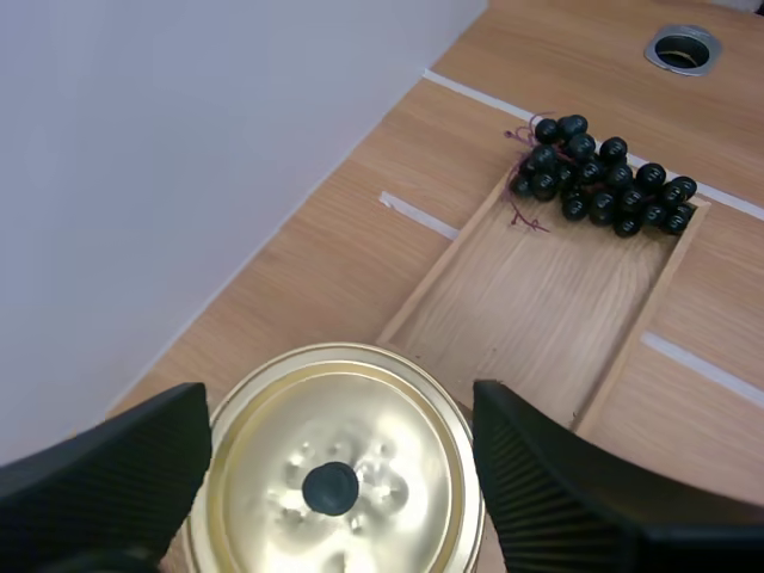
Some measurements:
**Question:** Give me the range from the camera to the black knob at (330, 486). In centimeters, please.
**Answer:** The black knob at (330, 486) sits about 21.6 cm away.

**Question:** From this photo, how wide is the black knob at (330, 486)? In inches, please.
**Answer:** About 1.0 in across.

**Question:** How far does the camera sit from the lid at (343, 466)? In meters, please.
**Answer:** Close to 0.222 m.

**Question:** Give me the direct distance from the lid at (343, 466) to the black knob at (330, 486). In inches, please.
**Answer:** roughly 0.4 in

